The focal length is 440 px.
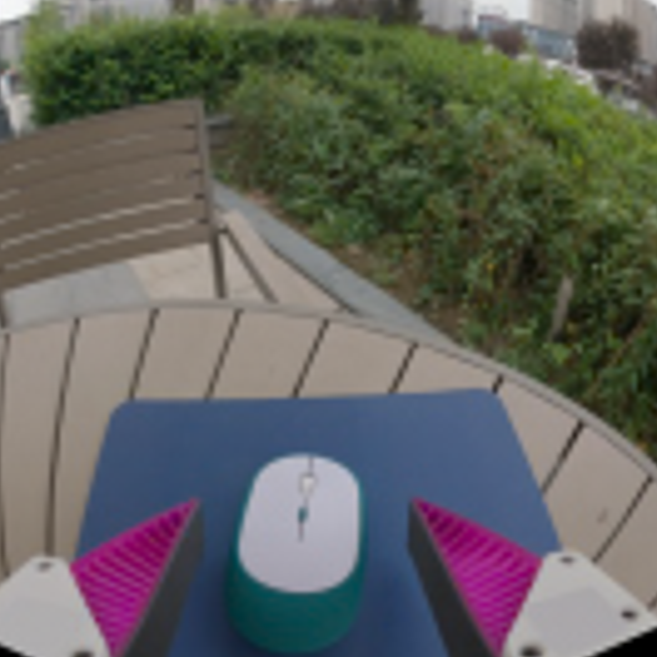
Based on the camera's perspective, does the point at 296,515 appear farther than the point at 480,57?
No

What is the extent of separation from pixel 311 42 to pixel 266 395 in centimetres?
336.3

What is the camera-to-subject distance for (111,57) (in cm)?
220.7

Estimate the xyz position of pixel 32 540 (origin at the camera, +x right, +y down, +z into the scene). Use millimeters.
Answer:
(-160, 115, 174)

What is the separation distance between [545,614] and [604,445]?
23.1 centimetres

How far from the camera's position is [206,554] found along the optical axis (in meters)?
0.183

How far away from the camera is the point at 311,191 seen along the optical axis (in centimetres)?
201.0

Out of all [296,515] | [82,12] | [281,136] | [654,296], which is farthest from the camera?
[82,12]

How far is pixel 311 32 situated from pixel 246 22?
0.502 meters

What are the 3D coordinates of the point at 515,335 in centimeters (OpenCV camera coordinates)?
(62.1, 2.1, 135.8)

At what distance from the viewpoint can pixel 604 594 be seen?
70mm

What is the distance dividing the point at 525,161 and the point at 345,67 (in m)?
1.498

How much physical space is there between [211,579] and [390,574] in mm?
85

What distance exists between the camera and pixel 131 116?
0.653 m

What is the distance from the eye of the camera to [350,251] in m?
1.857

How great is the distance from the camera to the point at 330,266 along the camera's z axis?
67.26 inches

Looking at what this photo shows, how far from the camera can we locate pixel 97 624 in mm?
66

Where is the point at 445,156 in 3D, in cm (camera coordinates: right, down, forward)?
(46.9, -68.4, 159.8)

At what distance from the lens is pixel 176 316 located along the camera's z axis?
337mm

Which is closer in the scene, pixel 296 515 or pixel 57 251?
pixel 296 515

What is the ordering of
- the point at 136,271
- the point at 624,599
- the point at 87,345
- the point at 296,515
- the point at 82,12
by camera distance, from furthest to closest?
the point at 82,12, the point at 136,271, the point at 87,345, the point at 296,515, the point at 624,599

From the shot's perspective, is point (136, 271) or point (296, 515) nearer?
point (296, 515)

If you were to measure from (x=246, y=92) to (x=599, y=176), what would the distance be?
6.345 ft
